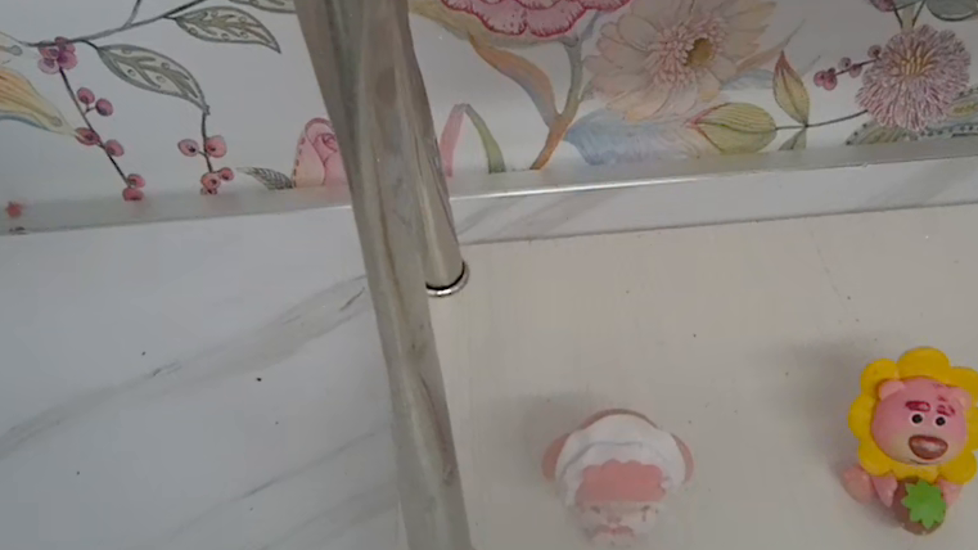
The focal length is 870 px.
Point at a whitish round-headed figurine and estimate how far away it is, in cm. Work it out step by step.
Location: (620, 464)
Endpoints: (569, 510), (675, 436)
Size in the image = sqrt((675 - 569)^2 + (510 - 436)^2) = 129 px
True size ≈ 5.0 cm
Depth = focal length * true size / size in the image = 870 * 5.0 / 129 = 33.7 cm
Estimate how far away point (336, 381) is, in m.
0.505
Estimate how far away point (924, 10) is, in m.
0.640
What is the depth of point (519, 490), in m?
0.383
